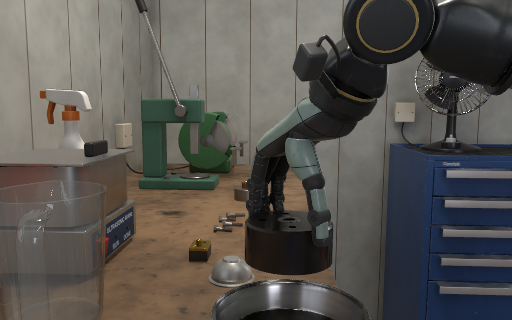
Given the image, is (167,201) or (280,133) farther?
(167,201)

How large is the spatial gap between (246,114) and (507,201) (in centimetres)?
101.1

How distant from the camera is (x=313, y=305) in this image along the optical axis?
46.9 cm

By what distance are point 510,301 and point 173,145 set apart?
4.512ft

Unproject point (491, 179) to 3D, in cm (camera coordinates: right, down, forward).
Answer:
(74.0, 6.1, 134.0)

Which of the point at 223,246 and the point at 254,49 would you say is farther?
the point at 254,49

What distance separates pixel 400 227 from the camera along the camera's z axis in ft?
5.338

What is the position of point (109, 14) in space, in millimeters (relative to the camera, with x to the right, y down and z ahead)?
(-466, -463, 1355)

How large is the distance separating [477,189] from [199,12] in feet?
4.097

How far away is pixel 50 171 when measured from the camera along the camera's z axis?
565 millimetres

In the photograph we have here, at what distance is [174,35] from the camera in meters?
1.792

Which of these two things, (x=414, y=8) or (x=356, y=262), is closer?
(x=414, y=8)

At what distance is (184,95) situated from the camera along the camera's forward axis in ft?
5.973

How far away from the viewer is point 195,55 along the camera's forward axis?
1798mm

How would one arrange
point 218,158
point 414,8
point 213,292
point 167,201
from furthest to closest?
1. point 218,158
2. point 167,201
3. point 213,292
4. point 414,8

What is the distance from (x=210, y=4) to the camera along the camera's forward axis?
1.769 meters

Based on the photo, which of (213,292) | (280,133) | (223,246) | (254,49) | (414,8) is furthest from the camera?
(254,49)

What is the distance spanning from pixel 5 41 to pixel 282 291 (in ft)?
2.440

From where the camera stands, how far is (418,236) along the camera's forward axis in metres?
1.419

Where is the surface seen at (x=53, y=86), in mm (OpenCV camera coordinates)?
(-486, -176, 1023)

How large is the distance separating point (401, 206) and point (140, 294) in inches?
50.59

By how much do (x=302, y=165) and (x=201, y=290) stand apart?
0.244m

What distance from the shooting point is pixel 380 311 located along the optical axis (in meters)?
1.890
